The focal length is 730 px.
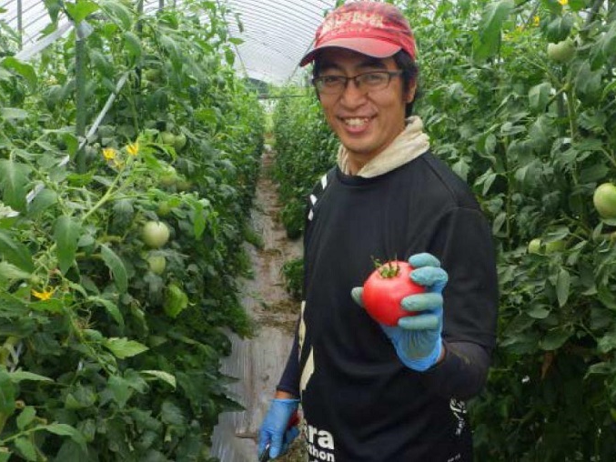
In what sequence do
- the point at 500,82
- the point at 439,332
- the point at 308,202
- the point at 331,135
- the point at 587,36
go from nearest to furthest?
the point at 439,332 → the point at 587,36 → the point at 308,202 → the point at 500,82 → the point at 331,135

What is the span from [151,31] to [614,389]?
175 centimetres

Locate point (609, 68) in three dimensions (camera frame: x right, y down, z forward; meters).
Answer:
(0.68, -0.37, 1.62)

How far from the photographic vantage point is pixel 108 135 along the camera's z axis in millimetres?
2242

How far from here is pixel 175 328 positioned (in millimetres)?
2554

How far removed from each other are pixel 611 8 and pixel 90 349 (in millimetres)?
1352

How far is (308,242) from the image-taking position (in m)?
1.88

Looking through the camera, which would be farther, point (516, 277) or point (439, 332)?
point (516, 277)

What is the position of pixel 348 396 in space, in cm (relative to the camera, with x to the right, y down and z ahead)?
(9, 36, 159)

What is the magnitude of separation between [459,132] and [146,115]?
1091mm

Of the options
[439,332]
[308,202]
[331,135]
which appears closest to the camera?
[439,332]

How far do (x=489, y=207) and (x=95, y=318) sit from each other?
118cm

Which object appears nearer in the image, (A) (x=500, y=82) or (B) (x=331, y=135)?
(A) (x=500, y=82)

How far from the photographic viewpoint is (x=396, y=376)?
4.99 ft

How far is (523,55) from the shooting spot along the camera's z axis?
6.51 ft

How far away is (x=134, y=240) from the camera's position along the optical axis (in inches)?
77.3

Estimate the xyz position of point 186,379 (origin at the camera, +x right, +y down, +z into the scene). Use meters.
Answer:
(-0.36, 0.45, 2.21)

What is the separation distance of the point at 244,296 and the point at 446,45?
2959 mm

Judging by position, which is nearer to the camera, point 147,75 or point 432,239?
point 432,239

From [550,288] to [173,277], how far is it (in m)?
1.20

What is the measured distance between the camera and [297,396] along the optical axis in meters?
2.02

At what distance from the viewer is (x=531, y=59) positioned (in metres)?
2.14

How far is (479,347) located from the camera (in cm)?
137
